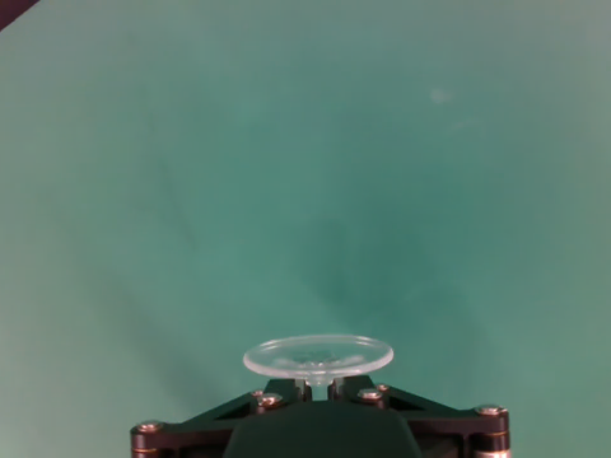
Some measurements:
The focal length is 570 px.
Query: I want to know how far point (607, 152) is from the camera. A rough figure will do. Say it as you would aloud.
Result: thirty-one centimetres
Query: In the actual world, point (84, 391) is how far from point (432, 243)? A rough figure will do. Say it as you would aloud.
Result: twenty centimetres
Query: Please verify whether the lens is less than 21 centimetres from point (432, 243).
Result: no
